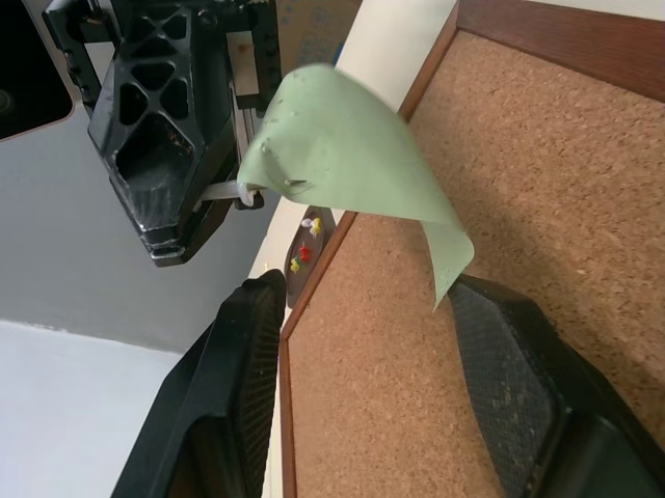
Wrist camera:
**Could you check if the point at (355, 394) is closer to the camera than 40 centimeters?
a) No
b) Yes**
b

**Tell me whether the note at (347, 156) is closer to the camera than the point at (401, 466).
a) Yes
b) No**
a

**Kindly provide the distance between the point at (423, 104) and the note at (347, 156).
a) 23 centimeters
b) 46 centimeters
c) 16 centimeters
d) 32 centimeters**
c

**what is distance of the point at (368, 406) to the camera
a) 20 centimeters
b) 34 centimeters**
a

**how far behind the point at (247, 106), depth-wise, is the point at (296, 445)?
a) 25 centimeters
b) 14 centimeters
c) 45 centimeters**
b

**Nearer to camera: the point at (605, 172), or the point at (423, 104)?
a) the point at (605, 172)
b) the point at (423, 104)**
a

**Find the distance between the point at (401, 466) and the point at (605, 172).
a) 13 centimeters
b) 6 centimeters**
a

